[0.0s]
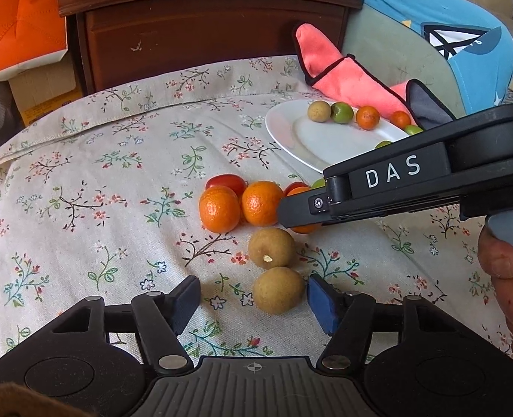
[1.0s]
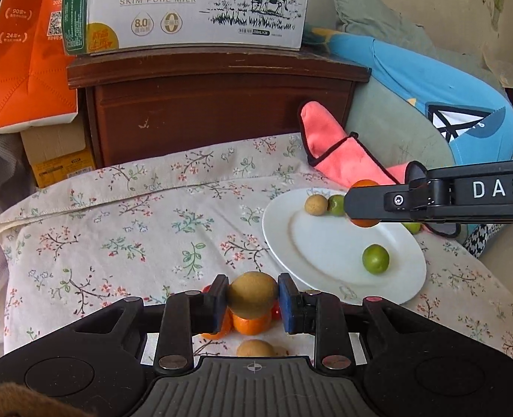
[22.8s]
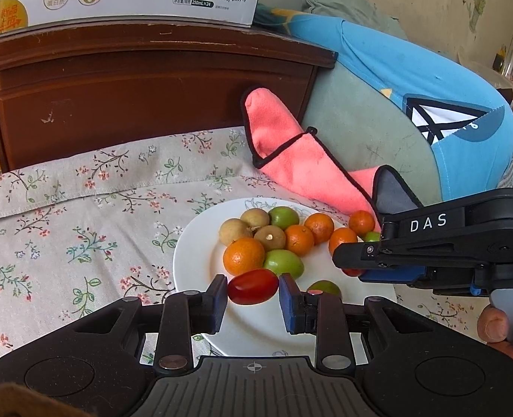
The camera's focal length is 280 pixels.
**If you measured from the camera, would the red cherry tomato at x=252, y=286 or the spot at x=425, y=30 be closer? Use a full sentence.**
Between the red cherry tomato at x=252, y=286 and the spot at x=425, y=30, the one closer to the camera is the red cherry tomato at x=252, y=286.

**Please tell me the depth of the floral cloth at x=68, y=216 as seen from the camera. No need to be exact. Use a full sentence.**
The distance from the camera to the floral cloth at x=68, y=216 is 9 inches.

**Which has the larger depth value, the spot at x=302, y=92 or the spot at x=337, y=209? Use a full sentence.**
Measured from the camera, the farther of the spot at x=302, y=92 and the spot at x=337, y=209 is the spot at x=302, y=92.

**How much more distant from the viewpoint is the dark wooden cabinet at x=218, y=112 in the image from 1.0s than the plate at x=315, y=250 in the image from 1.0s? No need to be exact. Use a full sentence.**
The distance from the camera to the dark wooden cabinet at x=218, y=112 in the image from 1.0s exceeds that to the plate at x=315, y=250 in the image from 1.0s by 4 inches.

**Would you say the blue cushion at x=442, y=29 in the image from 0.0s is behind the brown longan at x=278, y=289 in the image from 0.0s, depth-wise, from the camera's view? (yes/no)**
Yes.

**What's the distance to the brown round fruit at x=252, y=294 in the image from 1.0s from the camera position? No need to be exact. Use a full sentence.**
The depth of the brown round fruit at x=252, y=294 in the image from 1.0s is 5 inches.

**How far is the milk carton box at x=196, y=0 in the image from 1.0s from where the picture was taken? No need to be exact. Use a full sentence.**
The photo places the milk carton box at x=196, y=0 in the image from 1.0s at a depth of 12 inches.

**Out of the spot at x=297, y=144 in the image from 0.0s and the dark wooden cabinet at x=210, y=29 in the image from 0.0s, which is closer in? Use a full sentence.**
Comparing the spot at x=297, y=144 in the image from 0.0s with the dark wooden cabinet at x=210, y=29 in the image from 0.0s, the nearer to the camera is the spot at x=297, y=144 in the image from 0.0s.

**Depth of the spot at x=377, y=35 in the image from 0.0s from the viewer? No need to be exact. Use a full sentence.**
The spot at x=377, y=35 in the image from 0.0s sits 16 inches from the camera.

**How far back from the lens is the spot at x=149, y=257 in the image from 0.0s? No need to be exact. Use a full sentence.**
The spot at x=149, y=257 in the image from 0.0s appears at a camera distance of 7 inches.

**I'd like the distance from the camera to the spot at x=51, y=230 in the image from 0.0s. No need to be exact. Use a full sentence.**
The z-distance from the camera to the spot at x=51, y=230 in the image from 0.0s is 7 inches.

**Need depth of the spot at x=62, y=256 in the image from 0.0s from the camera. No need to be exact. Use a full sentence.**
From the lens, the spot at x=62, y=256 in the image from 0.0s is about 7 inches away.

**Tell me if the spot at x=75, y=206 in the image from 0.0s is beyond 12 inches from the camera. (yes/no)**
No.

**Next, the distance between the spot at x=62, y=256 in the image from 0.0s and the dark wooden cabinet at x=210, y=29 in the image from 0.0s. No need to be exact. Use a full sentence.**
As the crow flies, the spot at x=62, y=256 in the image from 0.0s to the dark wooden cabinet at x=210, y=29 in the image from 0.0s is 13 inches.

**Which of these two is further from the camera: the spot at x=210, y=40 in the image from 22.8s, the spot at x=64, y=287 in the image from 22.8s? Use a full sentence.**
Of the spot at x=210, y=40 in the image from 22.8s and the spot at x=64, y=287 in the image from 22.8s, the one with the larger depth is the spot at x=210, y=40 in the image from 22.8s.

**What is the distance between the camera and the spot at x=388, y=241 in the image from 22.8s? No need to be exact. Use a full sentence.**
The spot at x=388, y=241 in the image from 22.8s lies at roughly 5 inches from the camera.

